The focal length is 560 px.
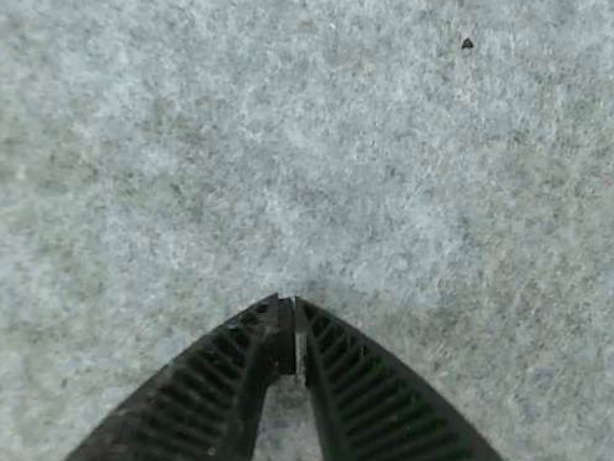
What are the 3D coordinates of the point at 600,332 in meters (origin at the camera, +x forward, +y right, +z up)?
(0.153, 0.081, -0.028)

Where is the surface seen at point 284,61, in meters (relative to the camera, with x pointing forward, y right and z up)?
(0.135, -0.005, 0.040)

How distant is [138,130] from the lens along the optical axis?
0.422 ft

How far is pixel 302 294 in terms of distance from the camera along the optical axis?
0.136 m

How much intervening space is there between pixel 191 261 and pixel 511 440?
3.75 inches

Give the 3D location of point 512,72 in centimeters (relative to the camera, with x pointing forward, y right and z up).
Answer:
(14.6, 5.3, 4.1)

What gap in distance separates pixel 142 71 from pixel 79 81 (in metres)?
0.014

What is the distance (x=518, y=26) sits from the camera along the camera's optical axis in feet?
0.479

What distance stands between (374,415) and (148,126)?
0.080 m

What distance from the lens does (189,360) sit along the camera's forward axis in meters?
0.107

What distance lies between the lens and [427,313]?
14.2 cm

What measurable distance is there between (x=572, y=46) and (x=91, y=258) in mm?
132

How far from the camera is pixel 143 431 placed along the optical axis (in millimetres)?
90

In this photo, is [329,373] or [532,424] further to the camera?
[532,424]

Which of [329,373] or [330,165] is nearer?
[329,373]

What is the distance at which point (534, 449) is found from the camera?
14.9 centimetres

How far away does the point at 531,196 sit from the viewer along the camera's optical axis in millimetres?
148

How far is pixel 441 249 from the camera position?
0.467ft

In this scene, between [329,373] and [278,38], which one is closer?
[329,373]

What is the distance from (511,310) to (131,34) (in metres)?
0.114
